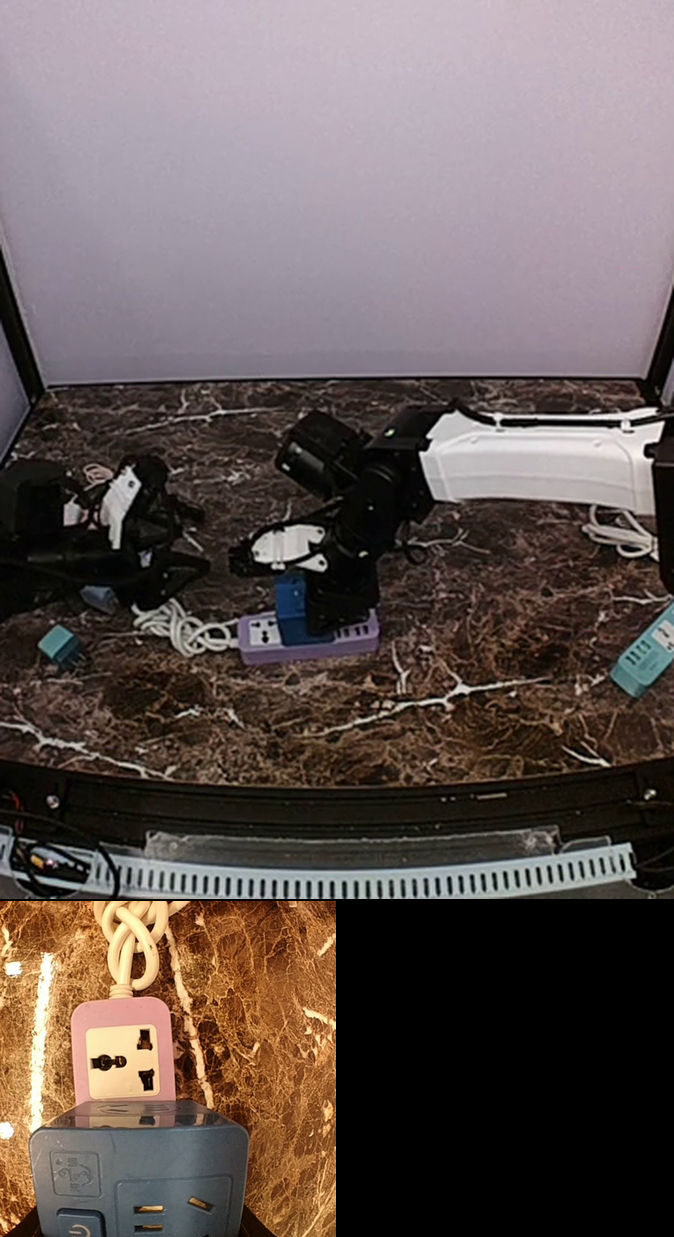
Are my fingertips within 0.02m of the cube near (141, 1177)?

no

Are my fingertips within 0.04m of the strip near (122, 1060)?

no

